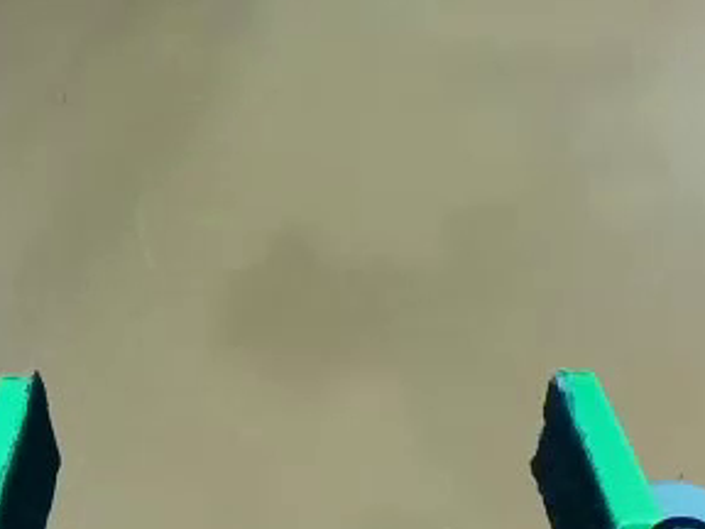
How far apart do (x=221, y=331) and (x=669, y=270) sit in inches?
6.97

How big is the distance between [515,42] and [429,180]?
0.211 ft

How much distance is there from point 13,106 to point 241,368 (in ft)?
0.391

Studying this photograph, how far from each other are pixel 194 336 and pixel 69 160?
0.074 metres

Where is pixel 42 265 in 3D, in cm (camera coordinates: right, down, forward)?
(-10.4, 0.2, 28.5)

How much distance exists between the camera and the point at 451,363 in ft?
1.042

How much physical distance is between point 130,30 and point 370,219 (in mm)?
107

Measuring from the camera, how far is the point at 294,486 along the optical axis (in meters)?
0.304

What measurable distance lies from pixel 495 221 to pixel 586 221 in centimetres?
3.8

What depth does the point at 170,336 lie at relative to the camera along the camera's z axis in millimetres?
295

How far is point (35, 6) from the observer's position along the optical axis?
0.285 m

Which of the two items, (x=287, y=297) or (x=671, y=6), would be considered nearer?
(x=287, y=297)

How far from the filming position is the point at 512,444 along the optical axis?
1.060 ft

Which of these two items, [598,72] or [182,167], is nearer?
[182,167]

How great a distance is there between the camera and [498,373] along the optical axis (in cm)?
32.2

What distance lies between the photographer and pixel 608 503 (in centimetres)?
11.0

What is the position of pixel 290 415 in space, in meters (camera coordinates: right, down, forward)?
(-0.021, 0.053, 0.304)

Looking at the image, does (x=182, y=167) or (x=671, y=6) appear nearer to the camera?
(x=182, y=167)

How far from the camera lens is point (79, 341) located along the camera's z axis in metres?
0.288

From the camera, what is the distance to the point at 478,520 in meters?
0.320

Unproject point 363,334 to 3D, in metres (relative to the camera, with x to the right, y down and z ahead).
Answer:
(0.004, 0.025, 0.311)
